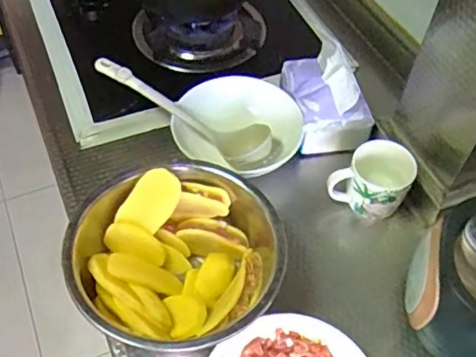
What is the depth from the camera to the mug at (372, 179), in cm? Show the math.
Edges: (400, 144), (355, 213)
Physical size across the view ≈ 10.8 cm
Size in the image = √((400 − 355)² + (213 − 144)²) = 82 px
Focal length ≈ 550 px
Depth = focal length × physical size ÷ size in the image = 550 × 10.8 ÷ 82 = 72.4 cm
